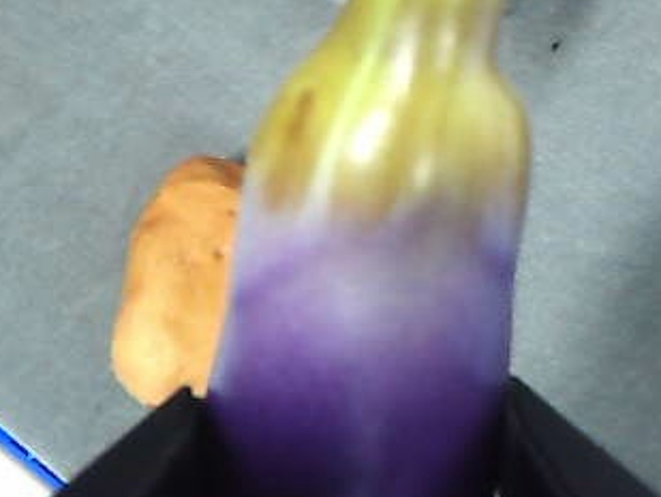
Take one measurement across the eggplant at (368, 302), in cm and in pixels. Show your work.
True size ≈ 3.1 cm
Opposite edges: (231, 290), (510, 315)
Size in the image = √((510 - 231)² + (315 - 290)²) = 280 px
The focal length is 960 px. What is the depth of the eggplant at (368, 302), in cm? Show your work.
Distance from the camera = focal length × true size / size in the image = 960 × 3.1 / 280 = 10.6 cm
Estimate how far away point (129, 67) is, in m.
0.398
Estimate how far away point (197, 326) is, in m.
0.319
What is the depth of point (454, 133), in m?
0.103
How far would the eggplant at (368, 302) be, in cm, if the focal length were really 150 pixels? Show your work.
Distance from the camera = focal length × true size / size in the image = 150 × 3.1 / 280 = 1.7 cm
